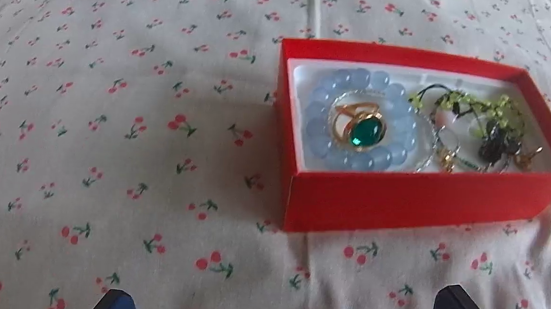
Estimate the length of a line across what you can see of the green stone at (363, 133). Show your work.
True size ≈ 2.0 cm
Opposite edges: (348, 142), (383, 124)
Apparent size = √((383 - 348)² + (142 - 124)²) = 39 px
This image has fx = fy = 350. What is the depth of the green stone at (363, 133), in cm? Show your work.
Distance = focal length × true size / apparent size = 350 × 2.0 / 39 = 17.9 cm
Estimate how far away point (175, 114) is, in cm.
21.1
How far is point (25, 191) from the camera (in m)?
0.178
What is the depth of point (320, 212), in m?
0.167
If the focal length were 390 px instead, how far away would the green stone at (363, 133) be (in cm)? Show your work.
Distance = focal length × true size / apparent size = 390 × 2.0 / 39 = 20.0 cm
